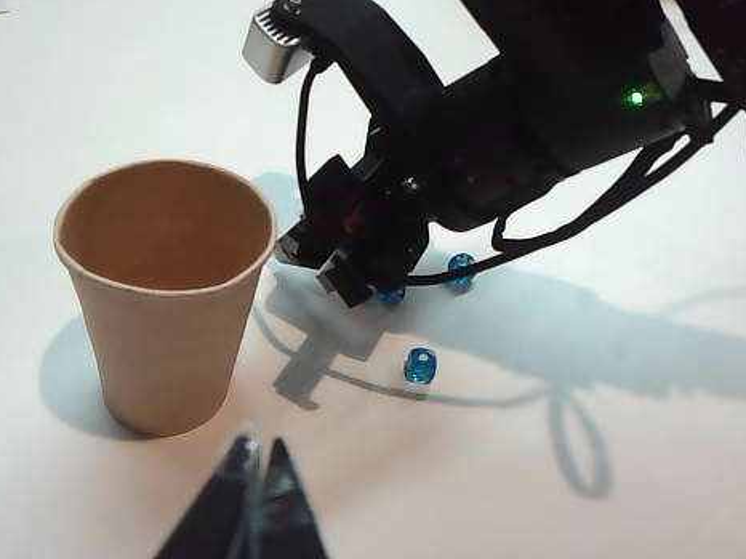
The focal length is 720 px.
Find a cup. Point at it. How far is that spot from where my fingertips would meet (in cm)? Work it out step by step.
Where the fingertips would meet: at (256, 468), depth ≈ 9.5 cm
Cup: at (162, 242), depth ≈ 30.3 cm
Ahead = object depth - fingertip depth = 30.3 - 9.5 = 20.8 cm
Right of the fingertips ≈ -5.9 cm
Down from the fingertips ≈ -1.0 cm
Straight-line distance = sqrt(ahead^2 + right^2 + down^2) = sqrt(20.8^2 + (-5.9)^2 + (-1.0)^2) = 21.6 cm
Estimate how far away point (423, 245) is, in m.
0.301
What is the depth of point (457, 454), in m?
0.308
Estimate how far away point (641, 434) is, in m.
0.328
